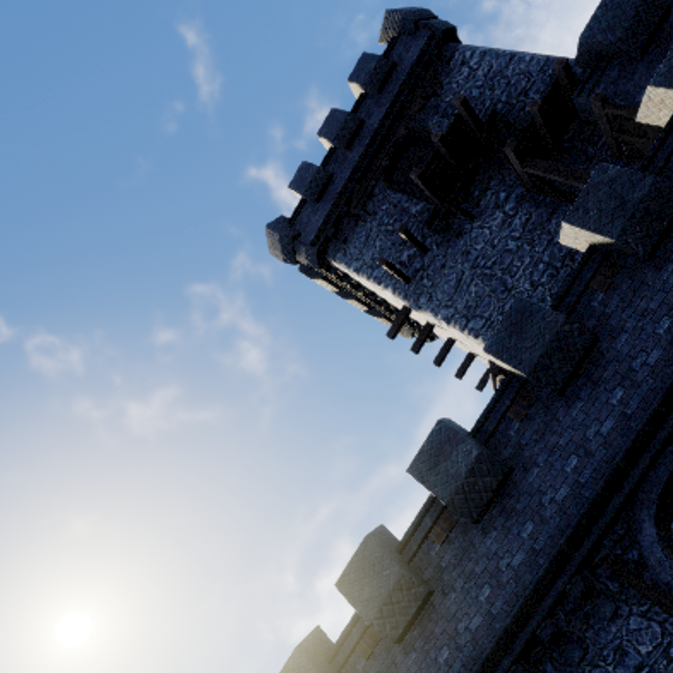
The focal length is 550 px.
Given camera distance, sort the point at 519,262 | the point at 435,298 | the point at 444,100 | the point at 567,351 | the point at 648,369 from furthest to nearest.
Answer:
the point at 444,100, the point at 435,298, the point at 519,262, the point at 567,351, the point at 648,369

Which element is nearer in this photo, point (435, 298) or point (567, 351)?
point (567, 351)

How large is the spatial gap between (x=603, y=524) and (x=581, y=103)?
1213 cm

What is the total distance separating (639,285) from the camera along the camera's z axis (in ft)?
32.9

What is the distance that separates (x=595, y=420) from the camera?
970cm

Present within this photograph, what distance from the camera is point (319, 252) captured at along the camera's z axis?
920 inches

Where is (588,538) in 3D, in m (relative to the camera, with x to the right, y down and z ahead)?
(4.56, 3.64, 9.14)

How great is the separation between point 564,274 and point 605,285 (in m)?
6.37

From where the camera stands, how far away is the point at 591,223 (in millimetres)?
10520

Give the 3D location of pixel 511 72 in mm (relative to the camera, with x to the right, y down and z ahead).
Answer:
(6405, -9357, 20395)

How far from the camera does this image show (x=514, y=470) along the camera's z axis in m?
10.3

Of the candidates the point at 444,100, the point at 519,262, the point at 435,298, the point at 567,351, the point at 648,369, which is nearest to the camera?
the point at 648,369

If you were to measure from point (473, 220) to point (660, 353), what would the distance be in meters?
10.8

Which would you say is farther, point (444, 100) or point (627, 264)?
point (444, 100)

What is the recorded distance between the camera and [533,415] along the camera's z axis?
10477 mm

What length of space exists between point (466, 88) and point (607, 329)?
575 inches

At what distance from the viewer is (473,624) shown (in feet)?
32.2

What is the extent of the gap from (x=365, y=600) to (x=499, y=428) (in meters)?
4.53

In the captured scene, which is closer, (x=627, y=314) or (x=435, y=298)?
(x=627, y=314)

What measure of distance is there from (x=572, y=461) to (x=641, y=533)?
168cm

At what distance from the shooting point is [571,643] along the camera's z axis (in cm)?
896

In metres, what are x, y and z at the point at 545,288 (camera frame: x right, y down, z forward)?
(6.54, -1.44, 16.70)

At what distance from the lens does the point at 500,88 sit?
20.5 meters
